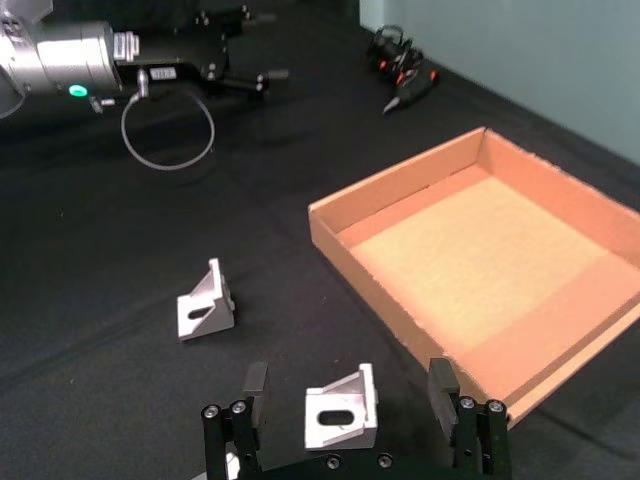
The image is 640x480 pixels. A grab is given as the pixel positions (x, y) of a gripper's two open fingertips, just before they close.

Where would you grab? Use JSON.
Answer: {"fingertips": [[204, 267], [223, 350]]}

